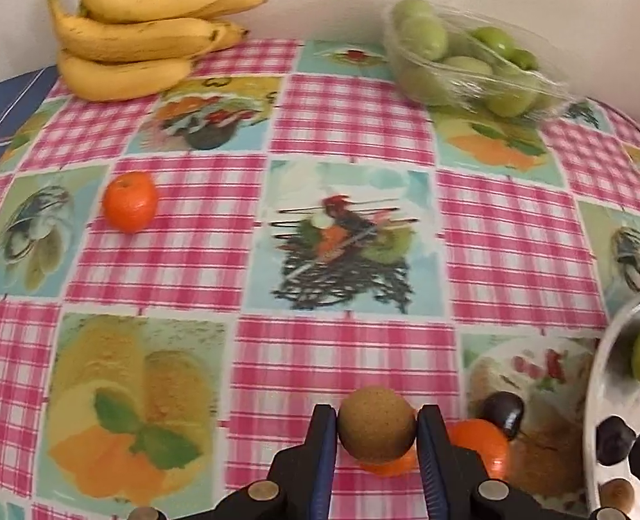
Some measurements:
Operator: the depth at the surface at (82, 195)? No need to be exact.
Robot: about 264 mm
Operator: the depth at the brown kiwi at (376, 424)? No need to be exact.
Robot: about 107 mm
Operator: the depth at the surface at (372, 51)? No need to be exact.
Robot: about 384 mm
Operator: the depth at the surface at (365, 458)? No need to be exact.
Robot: about 107 mm
